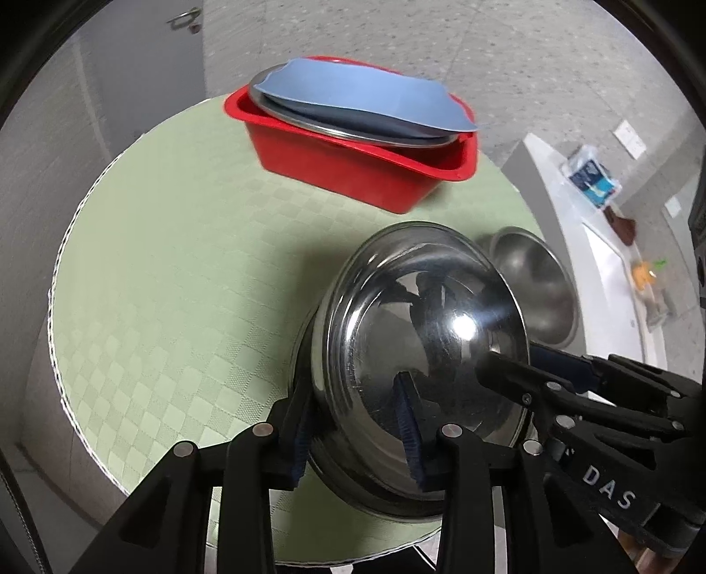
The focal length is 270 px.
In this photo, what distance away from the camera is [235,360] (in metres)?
0.232

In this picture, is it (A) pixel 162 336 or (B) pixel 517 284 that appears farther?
(B) pixel 517 284

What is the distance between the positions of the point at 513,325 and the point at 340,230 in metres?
0.205

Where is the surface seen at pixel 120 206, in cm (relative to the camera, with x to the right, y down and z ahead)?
(-29.7, -11.5, 25.5)

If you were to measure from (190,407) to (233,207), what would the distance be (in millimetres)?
212

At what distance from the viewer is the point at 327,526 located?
18.7cm

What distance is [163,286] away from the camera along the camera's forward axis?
0.236 m

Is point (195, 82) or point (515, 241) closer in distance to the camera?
point (515, 241)

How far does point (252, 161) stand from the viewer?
0.315m

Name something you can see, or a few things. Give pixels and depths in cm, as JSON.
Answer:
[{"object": "round green table", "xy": [177, 247], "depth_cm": 25.4}]

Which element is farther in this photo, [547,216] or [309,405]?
[547,216]

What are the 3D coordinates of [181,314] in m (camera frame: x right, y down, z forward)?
(-0.163, 0.016, 0.232)

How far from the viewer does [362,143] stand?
22.9cm

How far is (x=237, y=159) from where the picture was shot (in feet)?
1.027

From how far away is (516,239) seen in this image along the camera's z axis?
318 millimetres

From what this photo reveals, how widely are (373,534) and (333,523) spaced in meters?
0.040

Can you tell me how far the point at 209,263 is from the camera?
257 millimetres

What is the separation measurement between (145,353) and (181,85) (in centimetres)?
102.0
